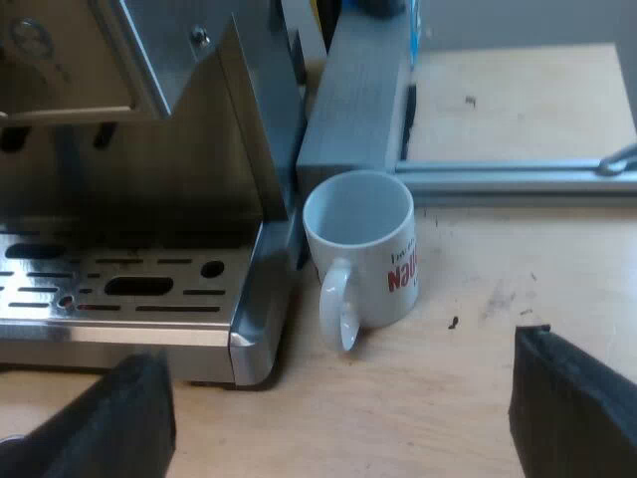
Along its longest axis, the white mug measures 12.2 cm.
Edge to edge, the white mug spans 7.5 cm.
